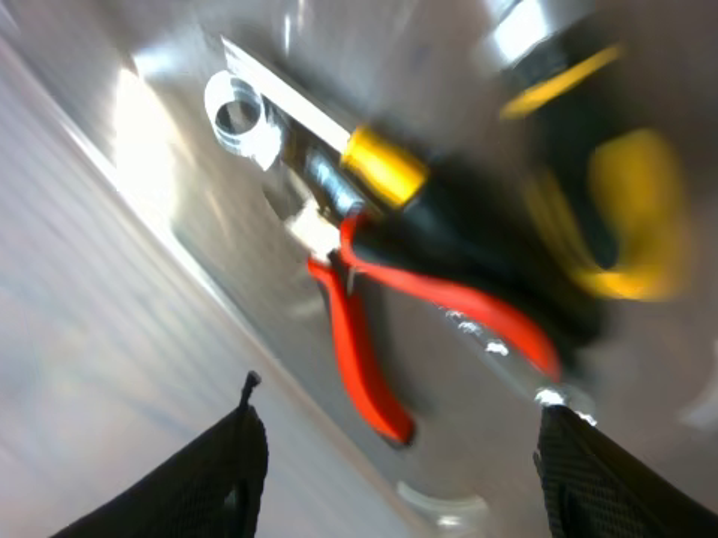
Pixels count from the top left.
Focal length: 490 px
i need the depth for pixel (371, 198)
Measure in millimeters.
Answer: In camera coordinates, pixel (371, 198) has a depth of 155mm.
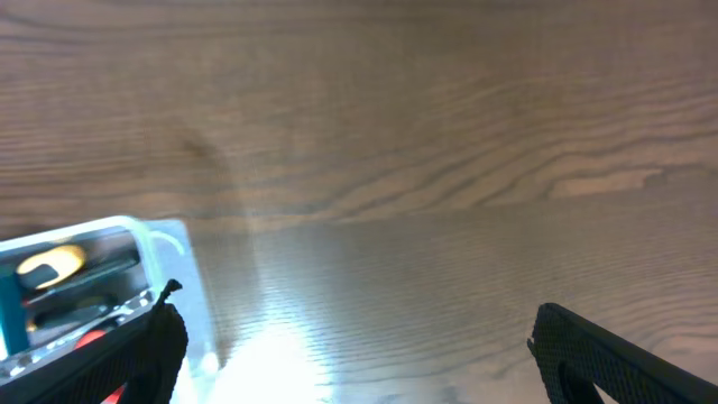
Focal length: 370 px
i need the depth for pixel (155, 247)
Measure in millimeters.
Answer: In camera coordinates, pixel (155, 247) has a depth of 355mm.
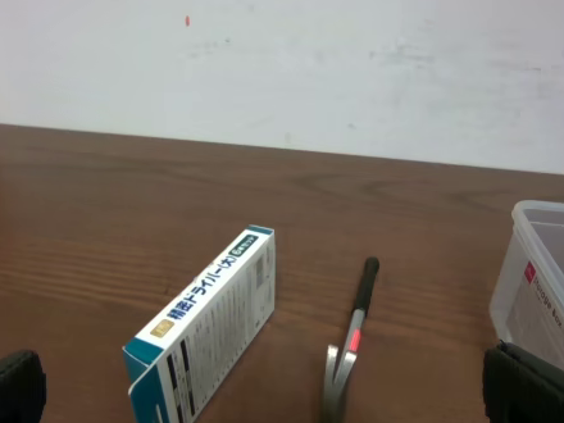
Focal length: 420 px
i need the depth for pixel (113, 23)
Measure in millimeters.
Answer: In camera coordinates, pixel (113, 23) has a depth of 554mm.
